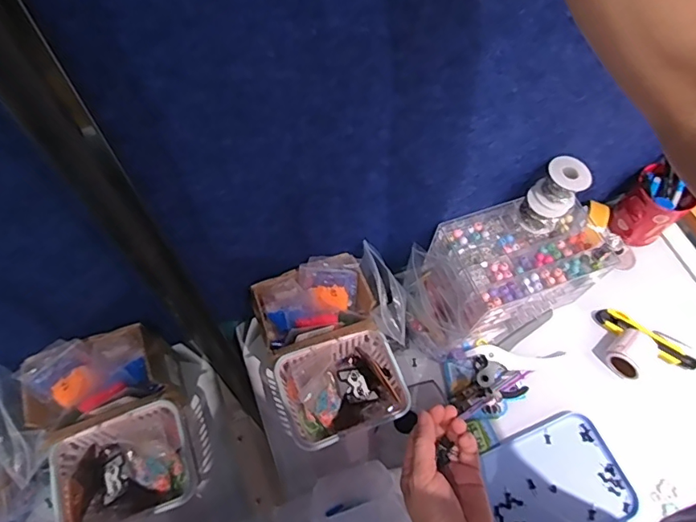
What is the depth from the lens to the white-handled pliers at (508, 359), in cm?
74.3
